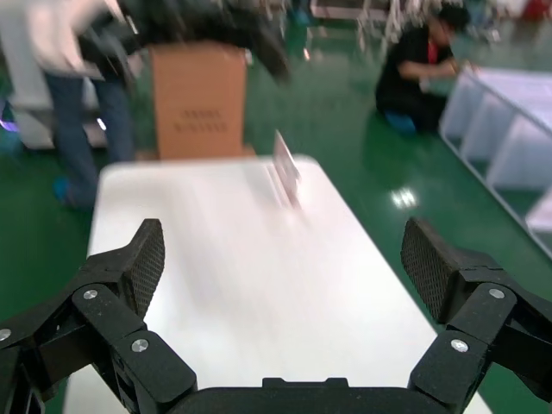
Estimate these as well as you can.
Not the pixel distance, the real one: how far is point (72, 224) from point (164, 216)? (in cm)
111.5 cm

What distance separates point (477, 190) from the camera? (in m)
2.148 m

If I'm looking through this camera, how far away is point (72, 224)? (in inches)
66.9 in

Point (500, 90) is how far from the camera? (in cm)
219.3 cm

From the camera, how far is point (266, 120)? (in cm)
271.9 cm

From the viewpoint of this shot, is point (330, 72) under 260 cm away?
no

